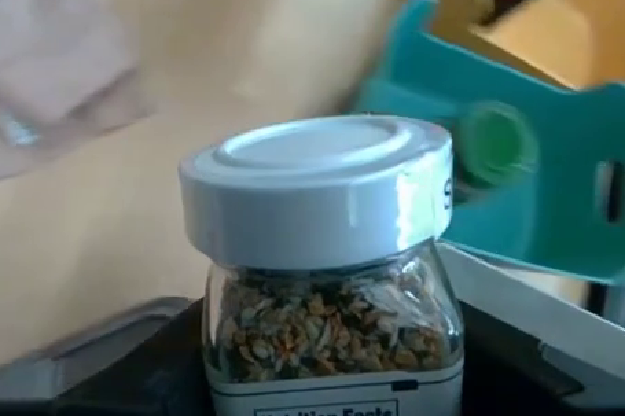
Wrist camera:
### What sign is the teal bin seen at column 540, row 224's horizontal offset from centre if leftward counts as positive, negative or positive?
negative

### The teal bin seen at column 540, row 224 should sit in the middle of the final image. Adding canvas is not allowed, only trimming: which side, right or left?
left

